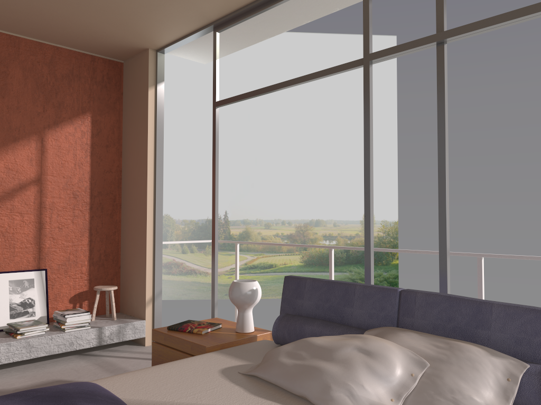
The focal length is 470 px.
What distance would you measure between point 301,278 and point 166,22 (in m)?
2.83

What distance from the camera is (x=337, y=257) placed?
22198 mm

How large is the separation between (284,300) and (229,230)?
19.0 metres

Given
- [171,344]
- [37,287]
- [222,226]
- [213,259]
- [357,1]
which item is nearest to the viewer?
[171,344]

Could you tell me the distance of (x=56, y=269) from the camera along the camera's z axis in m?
4.84

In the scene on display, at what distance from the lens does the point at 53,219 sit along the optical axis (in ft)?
15.9

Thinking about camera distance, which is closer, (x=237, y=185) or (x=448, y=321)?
(x=448, y=321)

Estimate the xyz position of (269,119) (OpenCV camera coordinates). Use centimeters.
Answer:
(-6, -392, 2220)

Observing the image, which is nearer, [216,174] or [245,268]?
[216,174]

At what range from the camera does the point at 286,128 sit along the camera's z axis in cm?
2224

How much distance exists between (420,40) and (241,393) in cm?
224

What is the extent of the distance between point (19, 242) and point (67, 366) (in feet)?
4.32

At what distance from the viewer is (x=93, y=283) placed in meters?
5.11

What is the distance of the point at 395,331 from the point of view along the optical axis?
222 centimetres

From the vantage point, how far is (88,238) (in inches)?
200

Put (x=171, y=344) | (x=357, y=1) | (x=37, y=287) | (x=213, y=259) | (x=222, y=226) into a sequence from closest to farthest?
(x=171, y=344) < (x=357, y=1) < (x=213, y=259) < (x=37, y=287) < (x=222, y=226)

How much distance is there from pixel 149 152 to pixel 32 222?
136 centimetres

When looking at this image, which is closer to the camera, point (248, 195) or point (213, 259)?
point (213, 259)

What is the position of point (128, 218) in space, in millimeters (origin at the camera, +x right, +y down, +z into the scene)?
(-1583, 180, 5228)

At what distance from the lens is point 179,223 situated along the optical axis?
21682 mm

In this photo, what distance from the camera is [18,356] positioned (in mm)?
4049

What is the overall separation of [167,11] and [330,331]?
3137 millimetres

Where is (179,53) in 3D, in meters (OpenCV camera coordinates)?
(-1.01, -1.65, 5.17)
